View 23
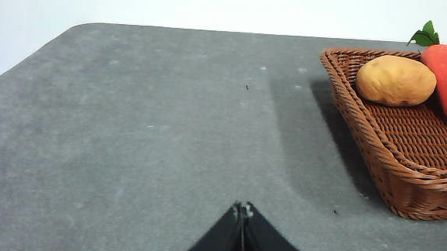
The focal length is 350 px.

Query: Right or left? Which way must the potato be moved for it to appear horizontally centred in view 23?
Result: left
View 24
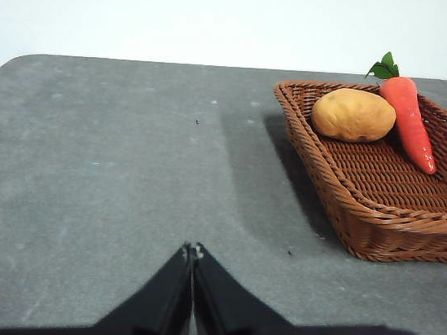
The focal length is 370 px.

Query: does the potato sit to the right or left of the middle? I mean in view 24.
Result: right
